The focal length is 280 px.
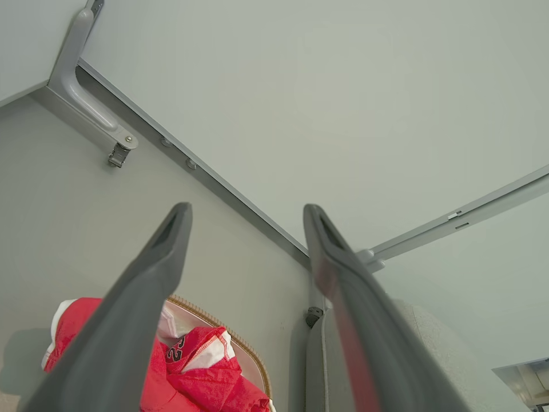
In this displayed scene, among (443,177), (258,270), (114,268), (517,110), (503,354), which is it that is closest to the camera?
(114,268)

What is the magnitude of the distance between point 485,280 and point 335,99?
0.79 metres

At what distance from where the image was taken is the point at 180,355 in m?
0.40

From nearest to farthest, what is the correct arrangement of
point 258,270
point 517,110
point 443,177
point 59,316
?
point 59,316 < point 517,110 < point 443,177 < point 258,270

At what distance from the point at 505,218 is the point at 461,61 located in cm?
47.3

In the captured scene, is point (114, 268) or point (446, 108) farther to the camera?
point (446, 108)

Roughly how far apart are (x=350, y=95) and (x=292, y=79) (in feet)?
0.42

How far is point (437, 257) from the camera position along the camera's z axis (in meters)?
0.92

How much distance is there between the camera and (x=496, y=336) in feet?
3.83

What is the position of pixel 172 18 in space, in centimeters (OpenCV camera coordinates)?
(-20.1, -37.5, 52.1)

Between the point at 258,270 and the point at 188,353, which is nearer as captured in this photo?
the point at 188,353

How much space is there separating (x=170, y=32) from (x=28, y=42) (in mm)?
263

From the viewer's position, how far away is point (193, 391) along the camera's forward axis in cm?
38.2

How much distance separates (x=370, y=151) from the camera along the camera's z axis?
691 millimetres

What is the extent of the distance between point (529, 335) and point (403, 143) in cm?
104.1

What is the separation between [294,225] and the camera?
0.87 metres

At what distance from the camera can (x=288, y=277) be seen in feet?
3.01

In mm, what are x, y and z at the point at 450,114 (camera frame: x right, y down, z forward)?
(370, -194, 624)

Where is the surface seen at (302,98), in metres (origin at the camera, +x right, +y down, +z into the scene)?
(0.061, -0.235, 0.616)

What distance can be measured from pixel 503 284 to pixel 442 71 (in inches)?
30.12

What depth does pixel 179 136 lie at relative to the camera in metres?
0.69

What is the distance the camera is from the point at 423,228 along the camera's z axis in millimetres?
847

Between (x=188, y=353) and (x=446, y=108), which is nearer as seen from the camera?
(x=188, y=353)
